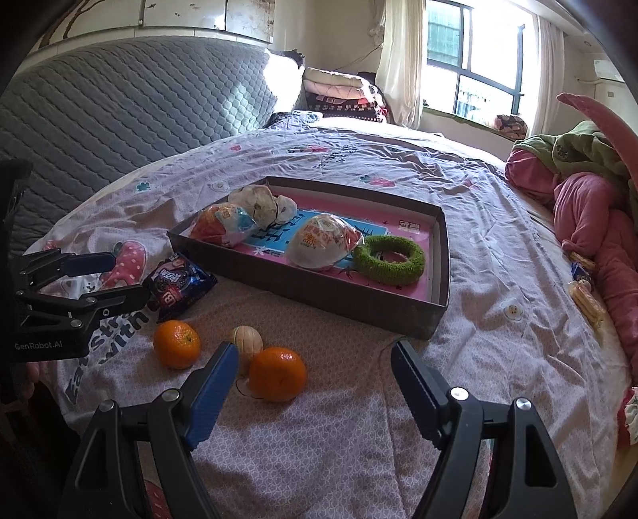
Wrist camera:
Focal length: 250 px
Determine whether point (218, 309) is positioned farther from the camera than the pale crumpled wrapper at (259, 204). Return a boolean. false
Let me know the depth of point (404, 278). 21.2 centimetres
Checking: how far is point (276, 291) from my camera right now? 22.2 centimetres
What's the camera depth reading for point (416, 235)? 30.3 centimetres
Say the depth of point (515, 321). 19.8 centimetres
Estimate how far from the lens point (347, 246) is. 22.3 centimetres
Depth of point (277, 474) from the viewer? 10.9 centimetres
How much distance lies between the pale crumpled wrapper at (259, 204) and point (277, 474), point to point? 26.0 centimetres
